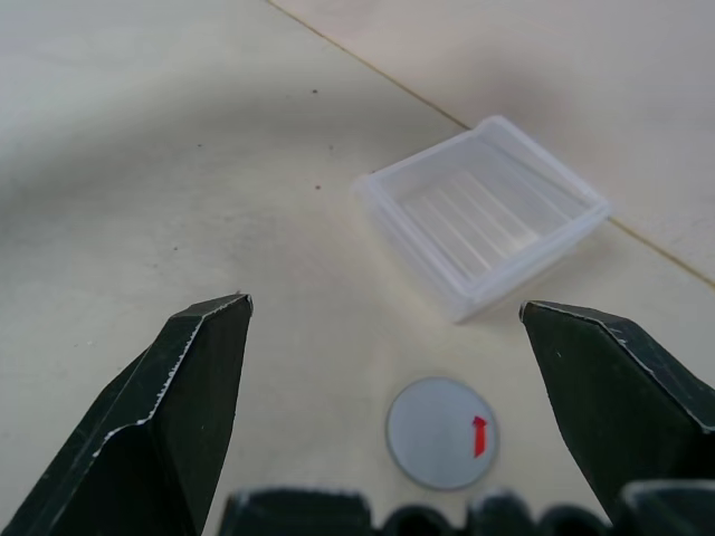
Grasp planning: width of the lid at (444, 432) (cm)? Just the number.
4.5
